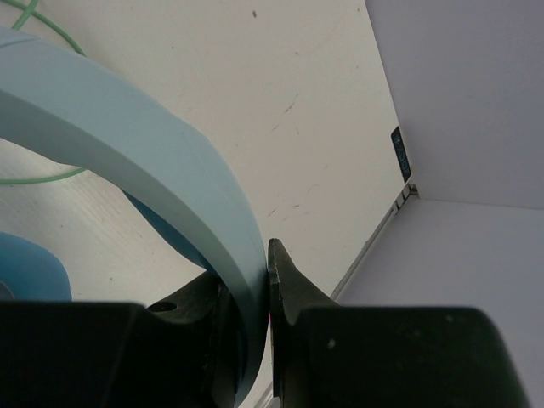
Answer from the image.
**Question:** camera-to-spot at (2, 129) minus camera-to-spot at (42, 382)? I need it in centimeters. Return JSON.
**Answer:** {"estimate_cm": 3.2}

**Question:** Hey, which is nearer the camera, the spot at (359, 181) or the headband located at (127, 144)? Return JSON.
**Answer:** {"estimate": "headband located at (127, 144)"}

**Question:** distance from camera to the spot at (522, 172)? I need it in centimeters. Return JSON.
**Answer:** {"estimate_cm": 53.0}

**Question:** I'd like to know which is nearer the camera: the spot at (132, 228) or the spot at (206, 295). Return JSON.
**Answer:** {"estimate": "spot at (206, 295)"}

